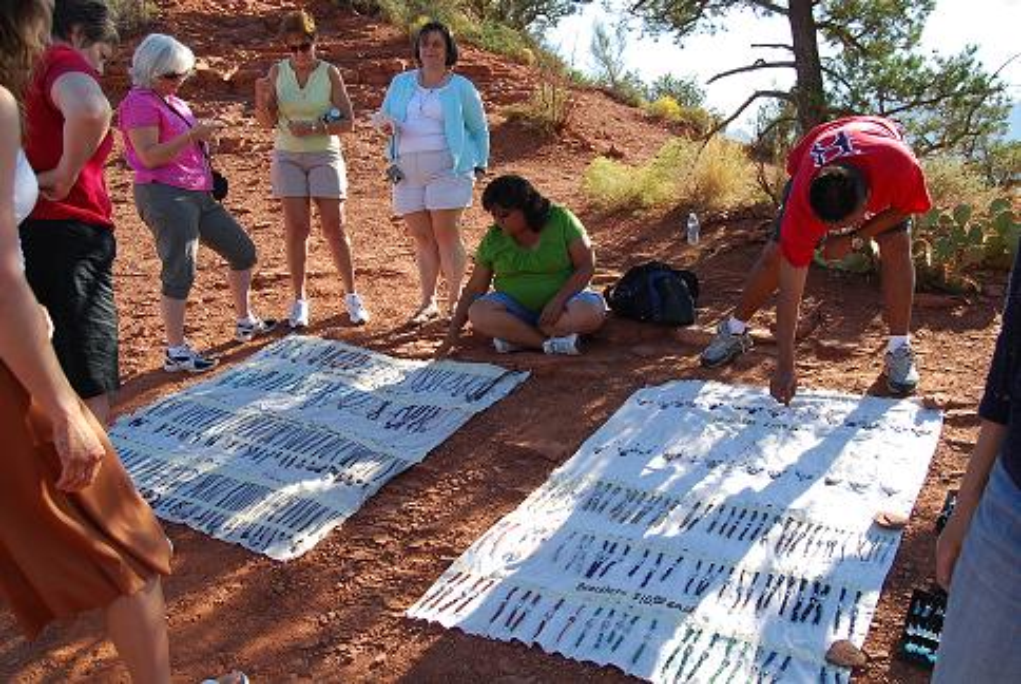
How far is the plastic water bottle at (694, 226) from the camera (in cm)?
595.7
